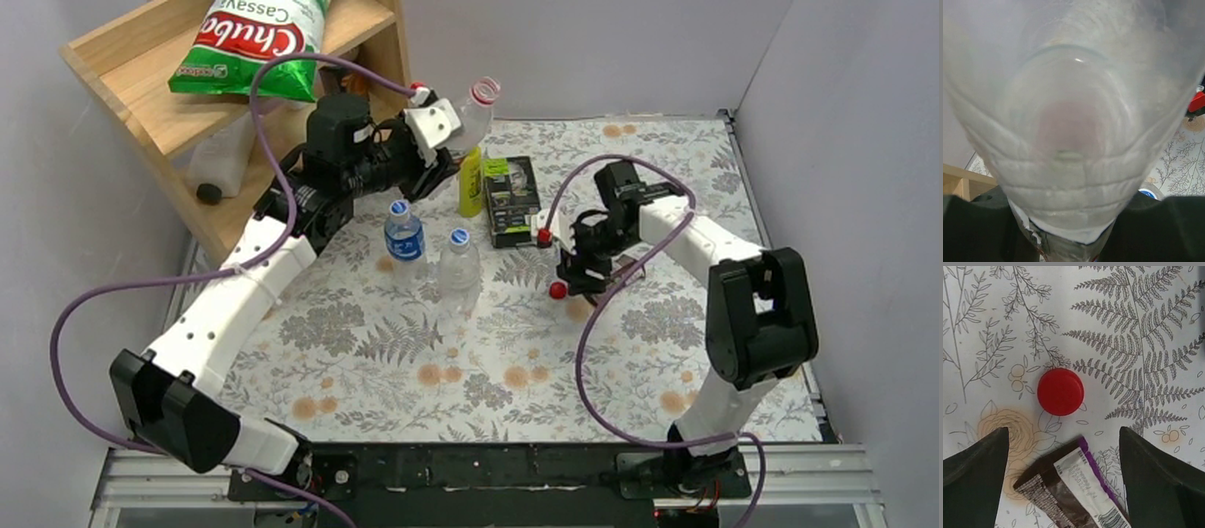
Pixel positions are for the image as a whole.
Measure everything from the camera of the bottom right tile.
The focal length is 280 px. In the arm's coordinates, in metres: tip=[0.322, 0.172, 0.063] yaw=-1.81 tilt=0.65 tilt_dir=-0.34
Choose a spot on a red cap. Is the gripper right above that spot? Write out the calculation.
Red cap: pixel (1060, 392)
Where the gripper would land: (1059, 412)
Offset right in the image ~ 0.001 m
Offset up in the image ~ 0.014 m
Image right, in the arm's axes = (cos(yaw), sin(yaw)) = (cos(-1.81), sin(-1.81)) = (-0.237, -0.972)
Image up, in the arm's axes = (-sin(yaw), cos(yaw)) = (0.972, -0.237)
Move = offset right * image right + offset up * image up = 0.001 * (-0.237, -0.972) + 0.014 * (0.972, -0.237) = (0.013, -0.004) m
Goal = tip + move = (0.322, 0.172) + (0.013, -0.004) = (0.335, 0.168) m
Distance to move = sqrt(0.013**2 + (-0.004)**2) = 0.014 m
Lined up (within 0.02 m)? 0.014 < 0.02, so yes
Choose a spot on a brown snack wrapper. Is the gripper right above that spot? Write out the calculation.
Brown snack wrapper: pixel (1083, 505)
Where the gripper would land: (1059, 412)
Offset right in the image ~ 0.016 m
Offset up in the image ~ -0.067 m
Image right, in the arm's axes = (cos(yaw), sin(yaw)) = (cos(-1.81), sin(-1.81)) = (-0.237, -0.972)
Image up, in the arm's axes = (-sin(yaw), cos(yaw)) = (0.972, -0.237)
Move = offset right * image right + offset up * image up = 0.016 * (-0.237, -0.972) + (-0.067) * (0.972, -0.237) = (-0.069, 0.000) m
Goal = tip + move = (0.322, 0.172) + (-0.069, 0.000) = (0.253, 0.172) m
Distance to move = sqrt((-0.069)**2 + 0.000**2) = 0.069 m
Lined up (within 0.02 m)? 0.069 >= 0.02, so no
